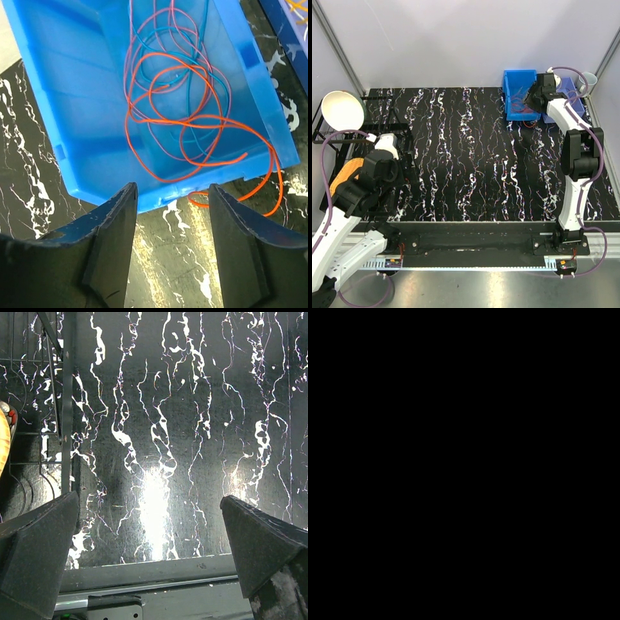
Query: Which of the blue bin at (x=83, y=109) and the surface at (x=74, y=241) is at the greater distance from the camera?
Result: The blue bin at (x=83, y=109)
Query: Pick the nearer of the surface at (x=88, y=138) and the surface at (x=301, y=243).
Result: The surface at (x=301, y=243)
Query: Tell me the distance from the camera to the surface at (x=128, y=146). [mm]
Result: 254mm
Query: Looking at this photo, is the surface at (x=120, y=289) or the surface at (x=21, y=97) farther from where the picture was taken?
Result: The surface at (x=21, y=97)
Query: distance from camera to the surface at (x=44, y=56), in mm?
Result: 200mm
